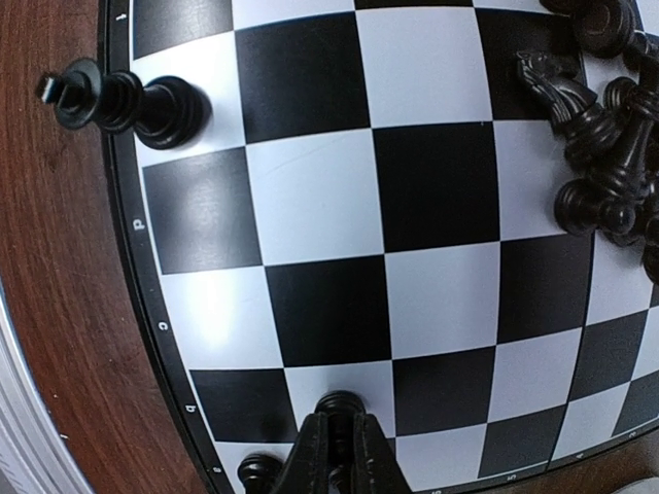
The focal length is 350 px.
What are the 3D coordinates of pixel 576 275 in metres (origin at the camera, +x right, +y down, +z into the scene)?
(0.072, 0.009, 0.087)

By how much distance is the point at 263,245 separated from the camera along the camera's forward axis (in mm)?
89

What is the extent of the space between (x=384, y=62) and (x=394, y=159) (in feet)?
0.08

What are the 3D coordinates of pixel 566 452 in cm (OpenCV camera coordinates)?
(9.5, 8.5, 10.4)

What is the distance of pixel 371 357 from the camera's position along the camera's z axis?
0.10 metres

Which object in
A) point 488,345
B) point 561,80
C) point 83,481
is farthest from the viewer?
point 83,481

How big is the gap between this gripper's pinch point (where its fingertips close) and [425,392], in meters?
0.03

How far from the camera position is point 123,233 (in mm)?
90

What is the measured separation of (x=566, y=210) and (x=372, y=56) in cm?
6.4

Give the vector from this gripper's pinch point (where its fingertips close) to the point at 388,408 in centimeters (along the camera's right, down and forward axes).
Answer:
(1.5, -0.4, 0.7)

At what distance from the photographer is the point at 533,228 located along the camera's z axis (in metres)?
0.09

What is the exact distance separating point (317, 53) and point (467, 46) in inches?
1.51

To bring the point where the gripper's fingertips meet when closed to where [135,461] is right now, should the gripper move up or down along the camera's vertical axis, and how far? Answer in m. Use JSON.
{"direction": "down", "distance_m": 0.057}

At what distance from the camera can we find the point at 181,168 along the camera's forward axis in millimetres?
85

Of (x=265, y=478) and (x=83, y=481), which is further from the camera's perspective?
(x=83, y=481)

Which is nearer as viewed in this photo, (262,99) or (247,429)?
(262,99)

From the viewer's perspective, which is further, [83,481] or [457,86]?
[83,481]

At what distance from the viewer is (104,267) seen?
111mm

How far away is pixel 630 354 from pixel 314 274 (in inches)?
4.70

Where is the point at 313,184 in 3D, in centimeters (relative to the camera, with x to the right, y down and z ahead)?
(-0.5, -1.5, 8.5)

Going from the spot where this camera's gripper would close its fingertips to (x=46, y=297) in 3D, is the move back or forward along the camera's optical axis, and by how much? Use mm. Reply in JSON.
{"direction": "forward", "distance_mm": 24}

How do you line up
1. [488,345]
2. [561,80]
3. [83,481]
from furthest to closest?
[83,481], [488,345], [561,80]

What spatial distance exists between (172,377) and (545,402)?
12.7 cm

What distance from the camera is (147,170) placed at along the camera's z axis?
8.6 cm

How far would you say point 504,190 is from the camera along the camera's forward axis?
8.3cm

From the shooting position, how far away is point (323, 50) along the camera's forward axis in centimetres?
7.7

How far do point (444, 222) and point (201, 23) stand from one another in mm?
84
